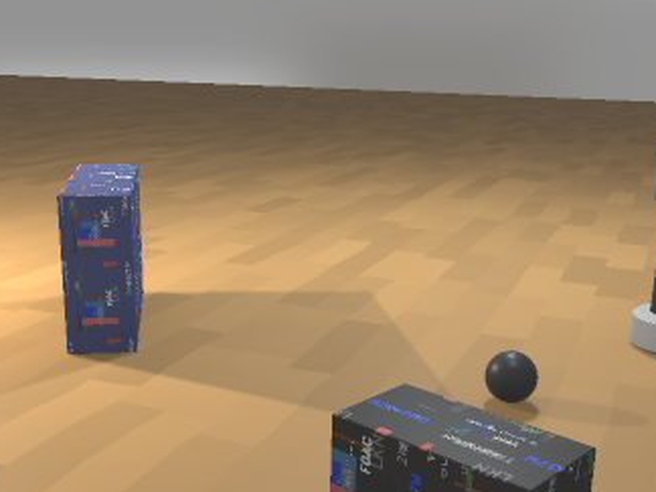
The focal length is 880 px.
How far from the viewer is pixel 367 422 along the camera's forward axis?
0.49m

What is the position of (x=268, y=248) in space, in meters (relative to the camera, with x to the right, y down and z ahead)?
(-0.084, 0.003, 1.248)

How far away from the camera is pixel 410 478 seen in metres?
0.47

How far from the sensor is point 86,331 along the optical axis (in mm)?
805

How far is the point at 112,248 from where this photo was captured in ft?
2.60

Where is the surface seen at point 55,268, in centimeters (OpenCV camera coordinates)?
(-34.4, 2.8, 111.2)

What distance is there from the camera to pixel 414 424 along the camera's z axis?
0.49m

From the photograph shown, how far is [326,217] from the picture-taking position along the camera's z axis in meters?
1.47

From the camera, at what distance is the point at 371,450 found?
19.17 inches

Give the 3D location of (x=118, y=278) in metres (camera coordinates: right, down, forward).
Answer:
(-0.190, 0.030, 0.799)

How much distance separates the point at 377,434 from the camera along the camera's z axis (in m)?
0.48

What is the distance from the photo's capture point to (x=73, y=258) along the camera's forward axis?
2.587 feet
